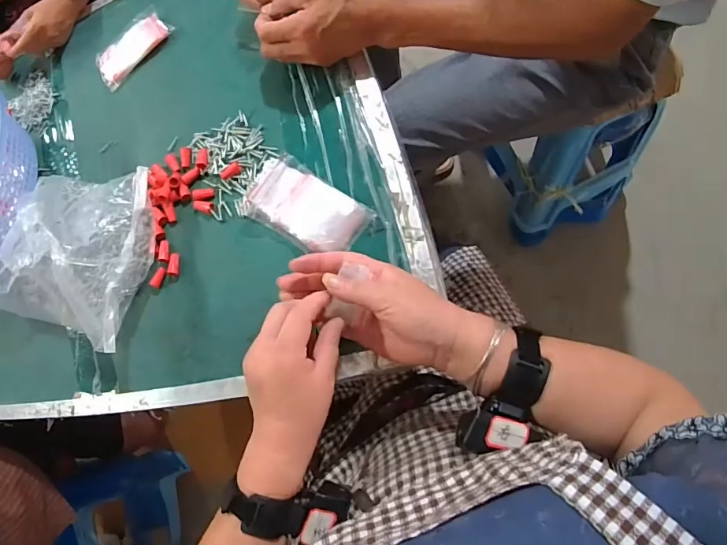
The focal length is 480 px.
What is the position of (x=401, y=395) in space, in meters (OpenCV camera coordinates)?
(0.050, 0.145, 0.567)

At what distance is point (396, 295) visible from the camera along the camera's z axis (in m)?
0.38

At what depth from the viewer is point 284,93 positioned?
0.49m

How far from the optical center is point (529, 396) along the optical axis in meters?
0.36

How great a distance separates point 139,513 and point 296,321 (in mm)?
847

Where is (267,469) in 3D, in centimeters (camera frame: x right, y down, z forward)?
(-6.8, 15.8, 36.0)

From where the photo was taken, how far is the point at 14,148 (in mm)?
494

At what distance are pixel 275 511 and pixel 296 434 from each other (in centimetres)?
7.0

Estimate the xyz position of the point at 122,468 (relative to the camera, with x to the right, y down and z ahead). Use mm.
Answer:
(-516, 463, 939)

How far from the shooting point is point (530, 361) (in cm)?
36.0

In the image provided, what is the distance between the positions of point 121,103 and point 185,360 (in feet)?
1.11

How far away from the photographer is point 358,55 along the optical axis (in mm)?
491

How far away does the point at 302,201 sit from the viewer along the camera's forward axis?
450 mm

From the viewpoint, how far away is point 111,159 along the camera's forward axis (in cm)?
51.6

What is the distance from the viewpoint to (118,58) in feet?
1.72

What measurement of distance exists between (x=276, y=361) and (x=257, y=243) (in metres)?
0.15

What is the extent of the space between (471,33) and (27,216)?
492 mm
